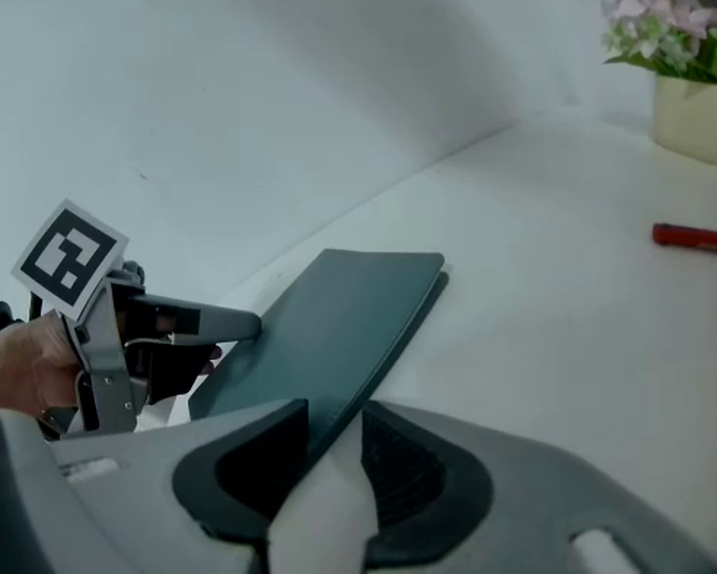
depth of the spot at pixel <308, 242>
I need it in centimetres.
33.7
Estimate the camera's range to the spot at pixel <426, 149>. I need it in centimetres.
31.4
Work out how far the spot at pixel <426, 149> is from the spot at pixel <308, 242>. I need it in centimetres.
24.1
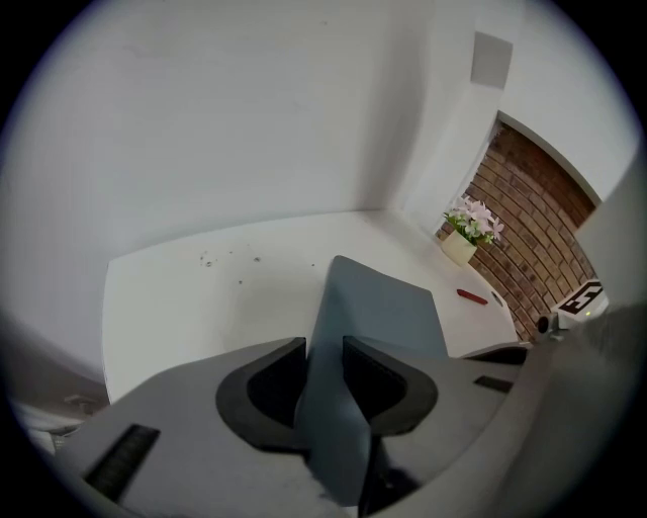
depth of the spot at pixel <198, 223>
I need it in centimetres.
15.7
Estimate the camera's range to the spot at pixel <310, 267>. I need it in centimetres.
18.0
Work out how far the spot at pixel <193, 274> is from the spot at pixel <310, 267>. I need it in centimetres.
12.5
